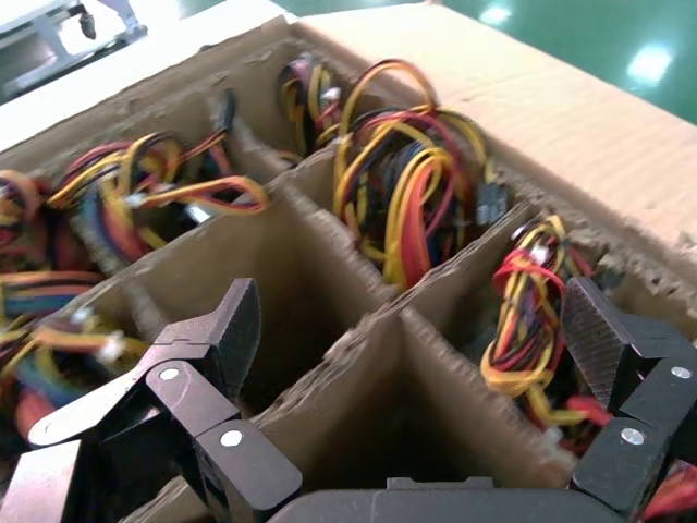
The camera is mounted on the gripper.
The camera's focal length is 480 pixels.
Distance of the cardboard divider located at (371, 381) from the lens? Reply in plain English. About 21.3 centimeters.
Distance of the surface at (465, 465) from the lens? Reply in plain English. About 22.5 centimeters.
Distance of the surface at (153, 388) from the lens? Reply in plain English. About 9.7 centimeters.
